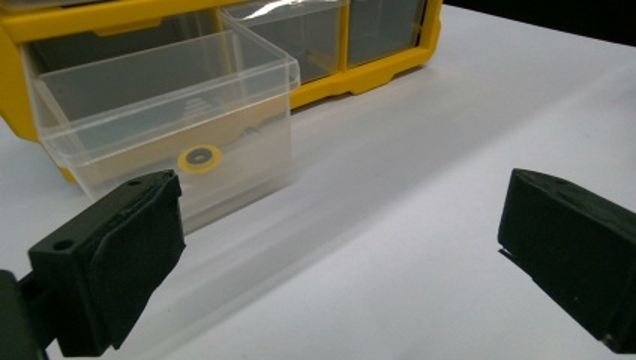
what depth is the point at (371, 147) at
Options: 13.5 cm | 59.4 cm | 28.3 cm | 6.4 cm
28.3 cm
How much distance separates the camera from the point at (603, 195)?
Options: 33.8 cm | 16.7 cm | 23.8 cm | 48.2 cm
23.8 cm
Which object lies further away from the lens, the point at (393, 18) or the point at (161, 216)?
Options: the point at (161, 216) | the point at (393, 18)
the point at (393, 18)
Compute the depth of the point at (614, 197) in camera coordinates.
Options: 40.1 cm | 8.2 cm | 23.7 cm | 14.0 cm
23.7 cm
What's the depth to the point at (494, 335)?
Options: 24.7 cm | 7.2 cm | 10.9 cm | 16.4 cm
16.4 cm
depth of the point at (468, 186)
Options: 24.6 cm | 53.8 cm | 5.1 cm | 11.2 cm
24.6 cm
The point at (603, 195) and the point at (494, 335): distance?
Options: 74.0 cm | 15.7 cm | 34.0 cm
15.7 cm
